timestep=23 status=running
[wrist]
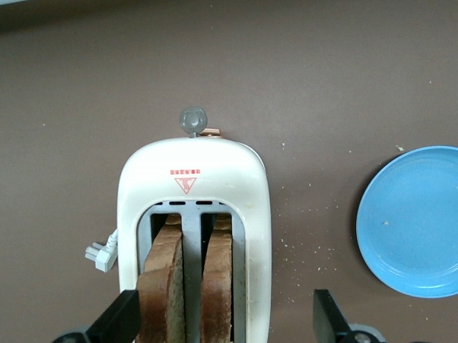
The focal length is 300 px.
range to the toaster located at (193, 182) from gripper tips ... 10 cm
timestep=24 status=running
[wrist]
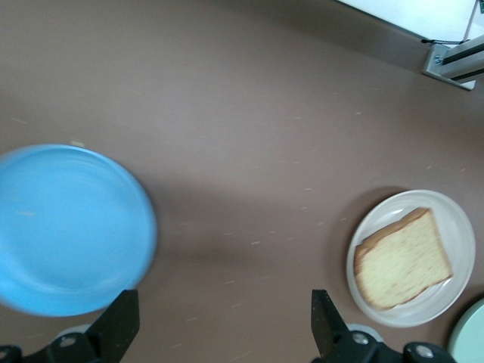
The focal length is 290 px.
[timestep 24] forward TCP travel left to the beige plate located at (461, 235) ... 27 cm
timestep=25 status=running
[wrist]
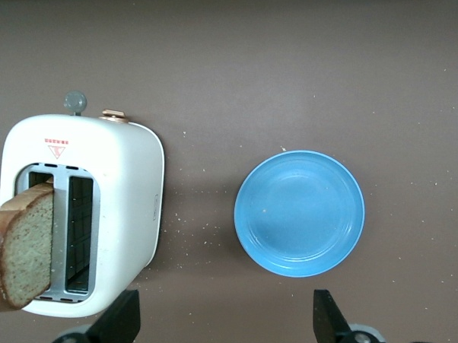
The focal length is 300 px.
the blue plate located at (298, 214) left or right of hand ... Right
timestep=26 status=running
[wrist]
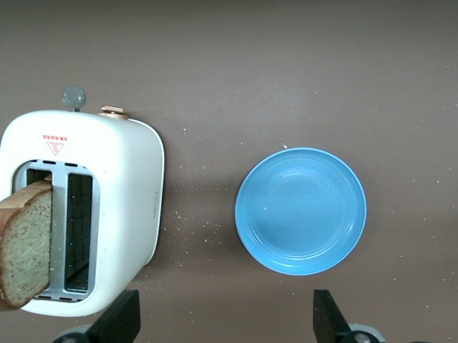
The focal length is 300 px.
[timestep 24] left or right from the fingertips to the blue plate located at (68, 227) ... Left
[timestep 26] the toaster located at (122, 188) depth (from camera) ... 31 cm
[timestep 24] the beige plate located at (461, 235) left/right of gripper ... Right
